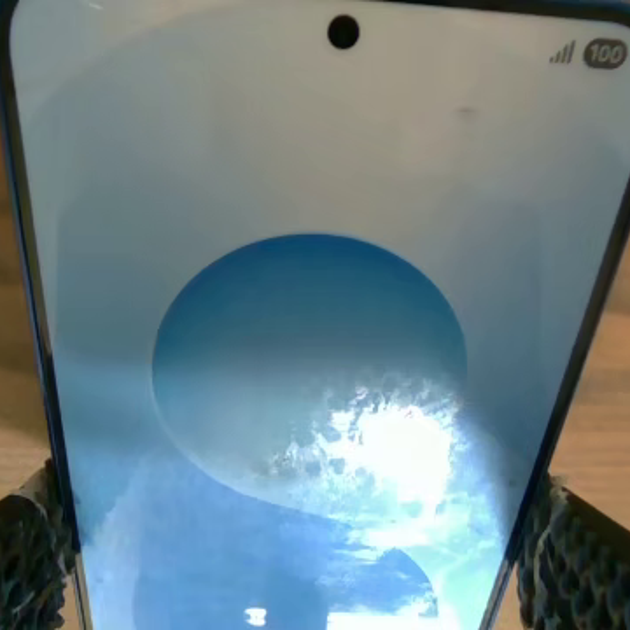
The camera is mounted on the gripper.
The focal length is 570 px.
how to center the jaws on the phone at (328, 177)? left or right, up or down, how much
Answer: Right: 0.2 inches / up: 2.2 inches.
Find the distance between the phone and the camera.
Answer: Approximately 2.7 inches.
